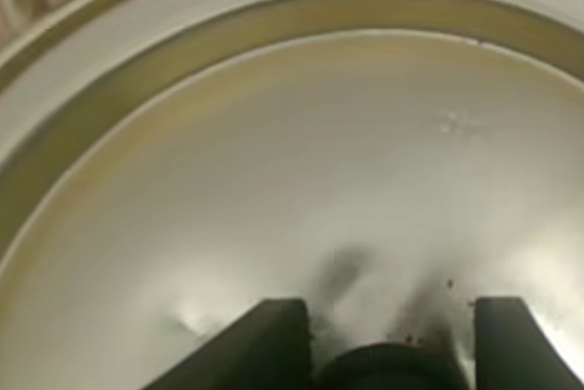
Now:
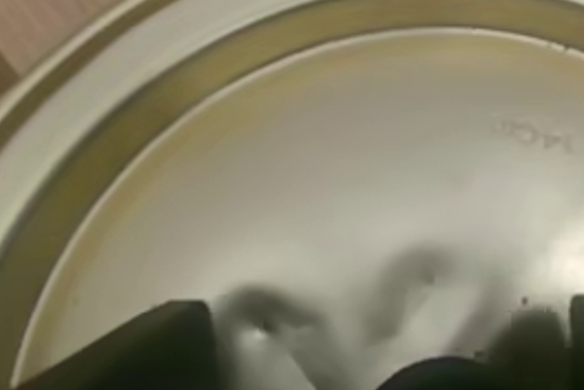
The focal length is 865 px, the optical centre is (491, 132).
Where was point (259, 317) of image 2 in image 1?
moved
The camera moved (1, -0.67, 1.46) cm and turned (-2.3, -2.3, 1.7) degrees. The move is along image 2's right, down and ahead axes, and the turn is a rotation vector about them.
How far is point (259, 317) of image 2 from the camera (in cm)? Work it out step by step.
Match in image 1: it moved, so can't triangulate
Estimated depth: about 13.0 cm
